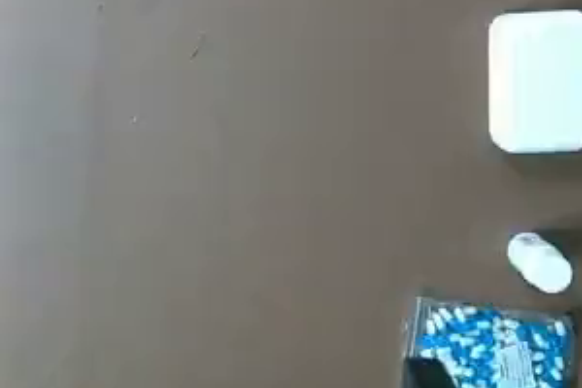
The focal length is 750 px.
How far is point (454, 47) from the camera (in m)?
0.602
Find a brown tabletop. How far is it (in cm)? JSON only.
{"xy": [193, 220], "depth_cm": 62.6}
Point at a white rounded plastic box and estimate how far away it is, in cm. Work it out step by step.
Location: (540, 82)
Opposite edges: (548, 10), (552, 154)
Span in pixels = √((552 - 548)² + (154 - 10)²) = 144 px
Real span ≈ 11.0 cm
Depth = focal length · real span / span in pixels = 750 · 11.0 / 144 = 57.3 cm
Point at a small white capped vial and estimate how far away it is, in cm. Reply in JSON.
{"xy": [540, 260], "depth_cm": 57.7}
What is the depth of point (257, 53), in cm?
60.7
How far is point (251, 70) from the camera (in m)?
0.609
